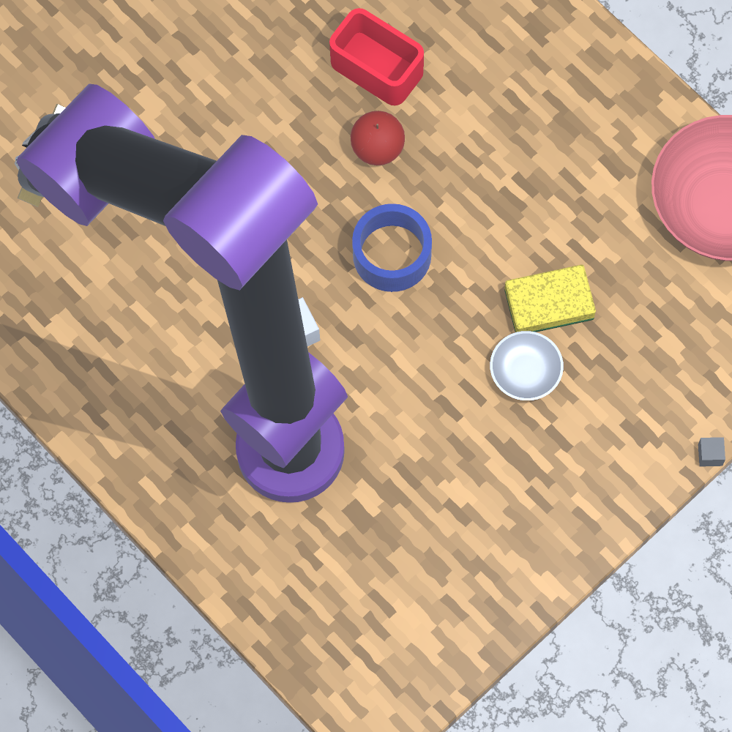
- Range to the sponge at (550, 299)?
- roughly 3.07 meters
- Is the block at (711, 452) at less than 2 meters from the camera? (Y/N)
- N
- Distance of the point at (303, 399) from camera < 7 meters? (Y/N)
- Y
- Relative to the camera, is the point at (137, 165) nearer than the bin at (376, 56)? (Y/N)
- Y
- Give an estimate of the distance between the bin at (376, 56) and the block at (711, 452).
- roughly 0.65 meters
